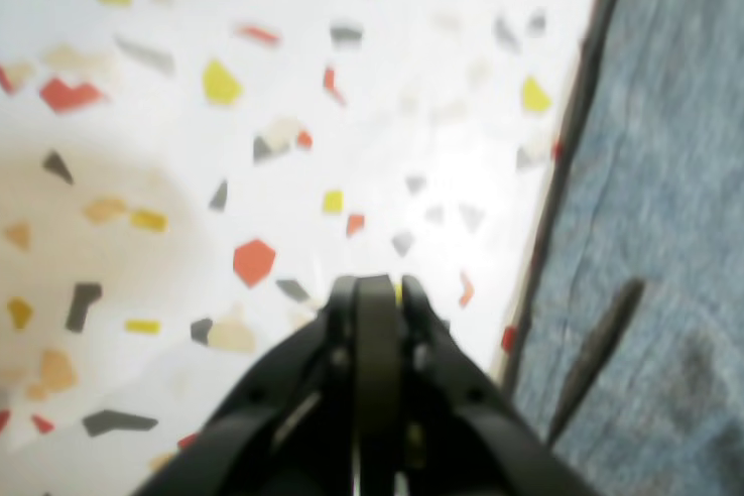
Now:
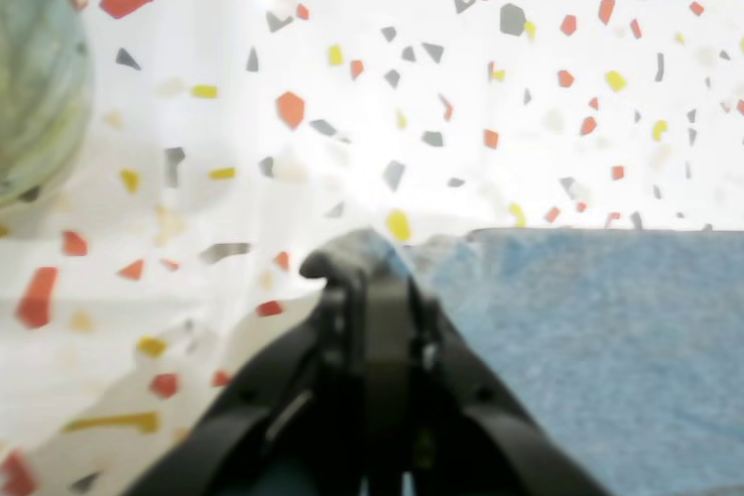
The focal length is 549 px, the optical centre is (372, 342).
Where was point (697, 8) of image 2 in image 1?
out of view
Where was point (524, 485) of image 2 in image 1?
on the gripper
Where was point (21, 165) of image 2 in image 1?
out of view
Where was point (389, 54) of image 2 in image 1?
out of view
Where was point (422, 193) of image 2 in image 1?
out of view
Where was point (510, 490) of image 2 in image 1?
on the gripper
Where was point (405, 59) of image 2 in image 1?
out of view
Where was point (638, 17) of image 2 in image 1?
out of view
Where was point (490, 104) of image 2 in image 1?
out of view
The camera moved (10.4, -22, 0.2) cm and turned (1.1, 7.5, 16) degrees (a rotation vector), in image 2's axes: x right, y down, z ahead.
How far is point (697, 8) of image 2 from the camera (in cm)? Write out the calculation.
Match in image 1: out of view, so can't triangulate
Depth by eye ≈ 28.2 cm
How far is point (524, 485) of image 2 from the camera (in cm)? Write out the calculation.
Match in image 1: it moves with the camera, so can't triangulate
Depth by eye ≈ 6.8 cm
